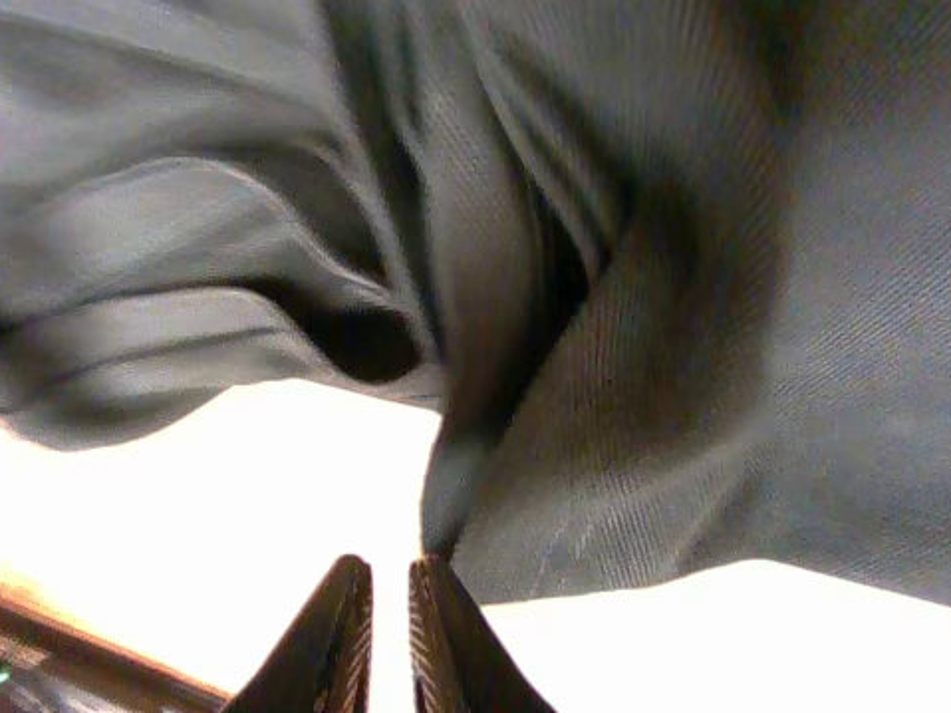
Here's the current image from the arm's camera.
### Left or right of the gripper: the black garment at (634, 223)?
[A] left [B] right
[B]

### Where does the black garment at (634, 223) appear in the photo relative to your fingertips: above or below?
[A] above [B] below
[A]

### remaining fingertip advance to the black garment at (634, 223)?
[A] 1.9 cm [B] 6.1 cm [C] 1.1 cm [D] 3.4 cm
[D]

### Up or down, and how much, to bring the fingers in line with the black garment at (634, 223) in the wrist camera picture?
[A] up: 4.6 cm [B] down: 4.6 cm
[A]

